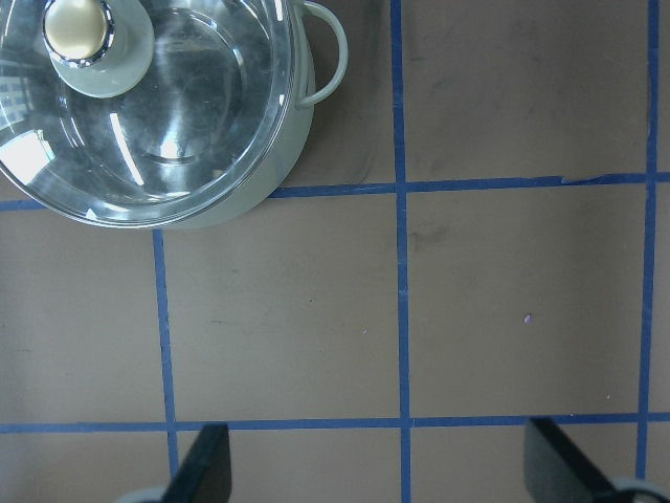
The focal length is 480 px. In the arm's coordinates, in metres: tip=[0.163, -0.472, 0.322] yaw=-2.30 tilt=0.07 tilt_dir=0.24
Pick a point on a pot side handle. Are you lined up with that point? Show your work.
Pot side handle: at (321, 15)
Going straight down, the gripper lands at: (368, 291)
Error right in the image ≈ -0.031 m
Error up in the image ≈ 0.213 m
Image right, in the arm's axes = (cos(yaw), sin(yaw)) = (cos(-2.30), sin(-2.30)) = (-0.666, -0.746)
Image up, in the arm's axes = (-sin(yaw), cos(yaw)) = (0.746, -0.666)
Move = error right × image right + error up × image up = -0.031 × (-0.666, -0.746) + 0.213 × (0.746, -0.666) = (0.180, -0.119) m
Goal = tip + move = (0.163, -0.472) + (0.180, -0.119) = (0.343, -0.591) m
Length of the move = √(0.180² + (-0.119)²) = 0.216 m
Lined up (within 0.02 m)? 0.216 ≥ 0.02, so no
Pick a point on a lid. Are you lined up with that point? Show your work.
Lid: at (152, 154)
Going straight down, the gripper lands at: (368, 291)
Error right in the image ≈ -0.163 m
Error up in the image ≈ 0.122 m
Image right, in the arm's axes = (cos(yaw), sin(yaw)) = (cos(-2.30), sin(-2.30)) = (-0.666, -0.746)
Image up, in the arm's axes = (-sin(yaw), cos(yaw)) = (0.746, -0.666)
Move = error right × image right + error up × image up = -0.163 × (-0.666, -0.746) + 0.122 × (0.746, -0.666) = (0.200, 0.040) m
Goal = tip + move = (0.163, -0.472) + (0.200, 0.040) = (0.363, -0.432) m
Length of the move = √(0.200² + 0.040²) = 0.204 m
Lined up (within 0.02 m)? 0.204 ≥ 0.02, so no
